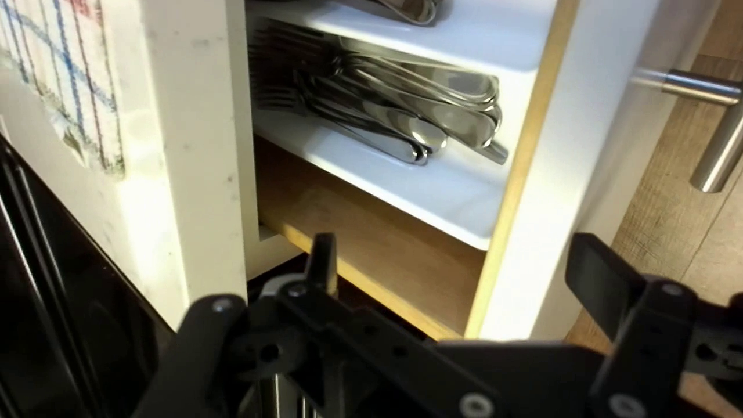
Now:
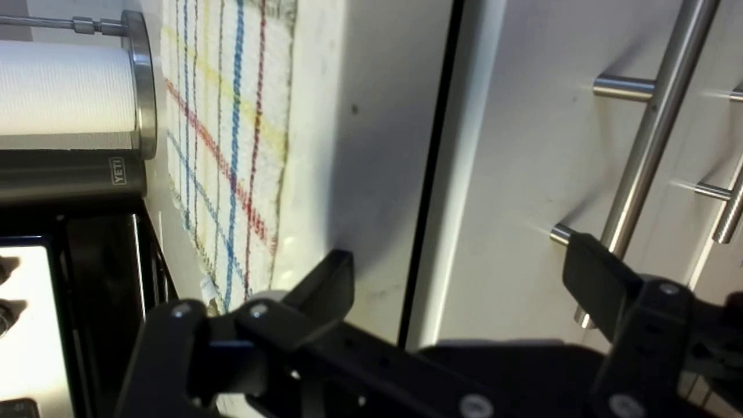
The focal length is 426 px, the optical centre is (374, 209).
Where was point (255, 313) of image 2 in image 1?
on the gripper
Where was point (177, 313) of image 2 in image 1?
on the gripper
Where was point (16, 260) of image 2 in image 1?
out of view
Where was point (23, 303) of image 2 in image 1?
out of view
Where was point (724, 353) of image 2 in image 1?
on the gripper
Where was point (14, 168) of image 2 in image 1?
out of view
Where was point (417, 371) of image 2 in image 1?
on the gripper
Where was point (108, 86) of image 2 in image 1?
out of view
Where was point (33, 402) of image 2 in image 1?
out of view
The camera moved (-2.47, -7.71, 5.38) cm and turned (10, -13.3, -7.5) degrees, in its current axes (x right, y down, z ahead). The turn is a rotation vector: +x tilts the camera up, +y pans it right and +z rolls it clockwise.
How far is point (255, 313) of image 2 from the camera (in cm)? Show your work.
In image 1: it moves with the camera, so can't triangulate
Depth ~ 11.2 cm
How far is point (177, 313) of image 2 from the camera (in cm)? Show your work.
In image 1: it moves with the camera, so can't triangulate
Depth ~ 10.3 cm
